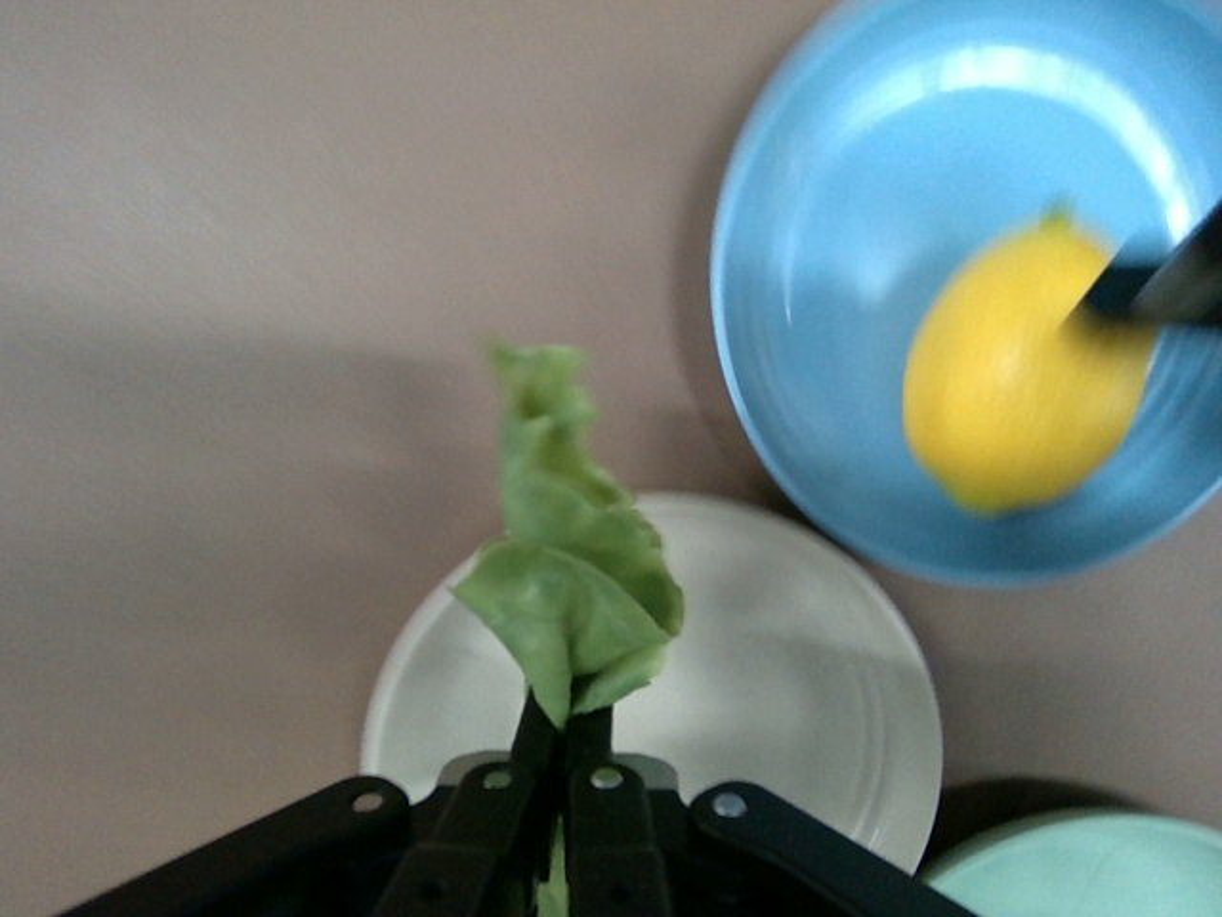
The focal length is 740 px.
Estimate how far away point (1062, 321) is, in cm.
19.8
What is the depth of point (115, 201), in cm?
24.4
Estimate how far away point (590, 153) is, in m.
0.25
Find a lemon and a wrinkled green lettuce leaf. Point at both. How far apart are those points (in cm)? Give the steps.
Lemon: at (1020, 390), depth: about 20.1 cm
Wrinkled green lettuce leaf: at (575, 591), depth: about 14.7 cm
Difference across the image: about 12.7 cm
Depth difference = 20.1 - 14.7 = 5.4 cm
Straight-line distance = sqrt(difference across the image^2 + depth difference^2) = sqrt(12.7^2 + 5.4^2) = 13.8 cm
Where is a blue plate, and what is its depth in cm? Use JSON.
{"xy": [919, 128], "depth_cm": 24.4}
